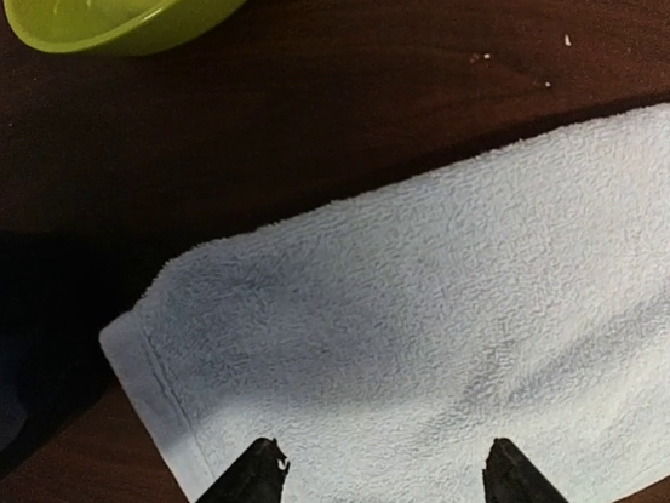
> How far is the cream-white towel at pixel column 545, row 292 from me, looking through this camera (millimeters)?
136
> Per the end effector's camera, does it need to go up or down to point at the cream-white towel at pixel column 545, row 292?
up
> How far must the arm move sideways so the gripper is aligned with the cream-white towel at pixel column 545, row 292 (millimeters)? Positive means right.
+58
> Find the left/right offset of the lime-green bowl at pixel column 115, row 1 relative to the tips of the gripper. [millimeters] Count right as positive.
-110
